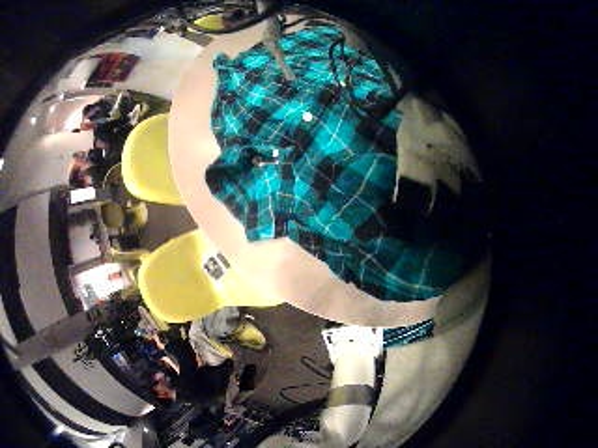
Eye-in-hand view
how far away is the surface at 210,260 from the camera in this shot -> Approximately 78.0 centimeters.
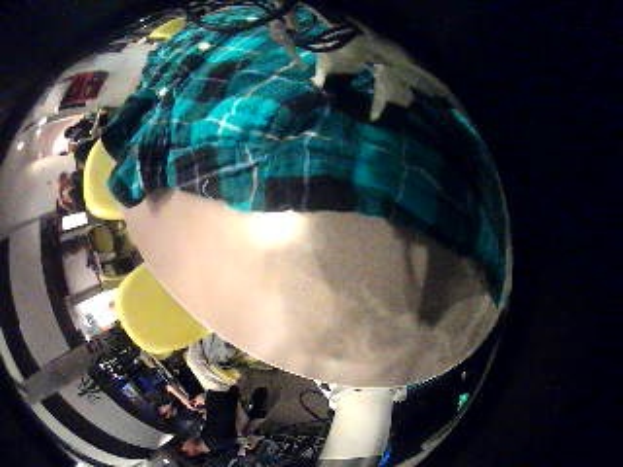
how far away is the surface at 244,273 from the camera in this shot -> Approximately 10.7 centimeters.
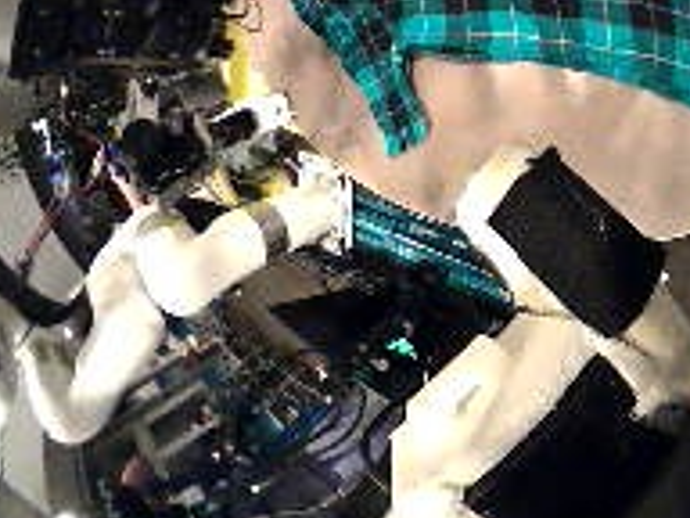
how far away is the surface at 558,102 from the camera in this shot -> Approximately 15.9 centimeters.
